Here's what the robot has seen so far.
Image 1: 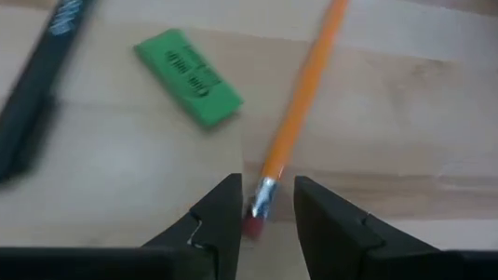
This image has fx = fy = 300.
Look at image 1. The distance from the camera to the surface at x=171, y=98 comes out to 11 cm.
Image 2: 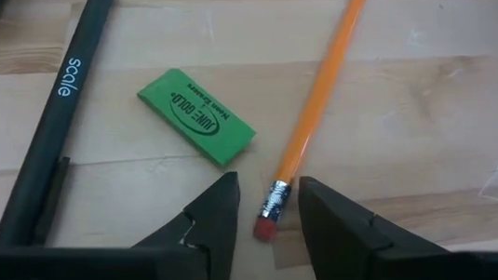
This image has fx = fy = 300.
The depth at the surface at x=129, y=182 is 10 cm.
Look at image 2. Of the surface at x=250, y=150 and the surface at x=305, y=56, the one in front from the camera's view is the surface at x=250, y=150.
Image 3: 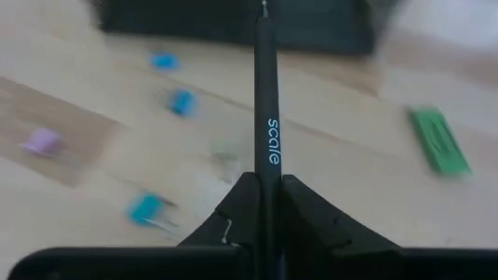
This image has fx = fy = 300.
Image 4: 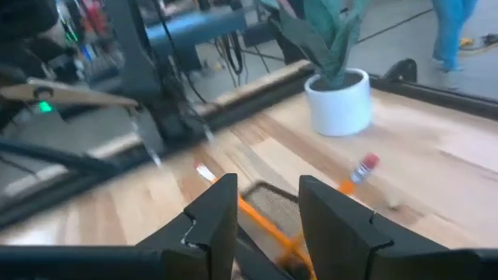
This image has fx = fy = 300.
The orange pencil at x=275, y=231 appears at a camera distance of 22 cm.
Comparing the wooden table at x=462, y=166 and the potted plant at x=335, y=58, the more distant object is the potted plant.
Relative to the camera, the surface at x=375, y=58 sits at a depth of 290 cm.
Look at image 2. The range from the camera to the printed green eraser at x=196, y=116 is 10 cm.
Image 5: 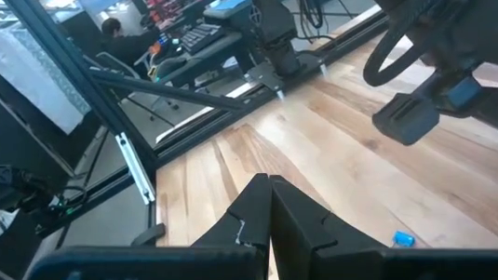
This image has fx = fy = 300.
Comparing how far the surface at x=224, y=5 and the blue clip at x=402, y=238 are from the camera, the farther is the surface at x=224, y=5.
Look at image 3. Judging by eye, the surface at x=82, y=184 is 16 cm from the camera.
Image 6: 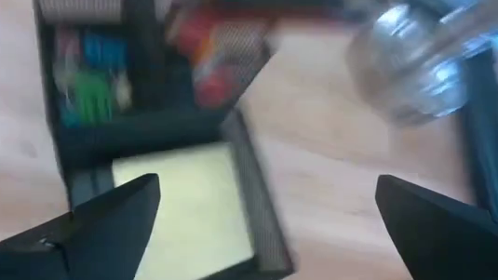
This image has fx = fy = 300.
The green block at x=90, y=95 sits 17 cm from the camera.
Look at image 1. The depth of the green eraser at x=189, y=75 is 11 cm.
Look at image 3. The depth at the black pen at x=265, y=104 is 11 cm.
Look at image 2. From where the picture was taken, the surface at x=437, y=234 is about 10 cm away.
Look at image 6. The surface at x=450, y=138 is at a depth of 33 cm.
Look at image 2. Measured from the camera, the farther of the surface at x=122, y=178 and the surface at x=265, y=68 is the surface at x=265, y=68.
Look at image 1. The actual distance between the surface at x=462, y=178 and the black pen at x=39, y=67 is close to 17 cm.
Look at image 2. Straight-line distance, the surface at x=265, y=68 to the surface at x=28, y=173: 9 cm.
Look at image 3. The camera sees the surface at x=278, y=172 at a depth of 10 cm.
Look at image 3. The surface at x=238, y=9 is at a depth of 24 cm.
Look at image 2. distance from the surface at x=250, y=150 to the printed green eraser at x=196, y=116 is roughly 2 cm
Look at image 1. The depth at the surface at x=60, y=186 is 9 cm.
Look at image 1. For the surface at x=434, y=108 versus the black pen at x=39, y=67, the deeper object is the surface at x=434, y=108.
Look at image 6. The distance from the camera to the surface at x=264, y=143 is 23 cm.
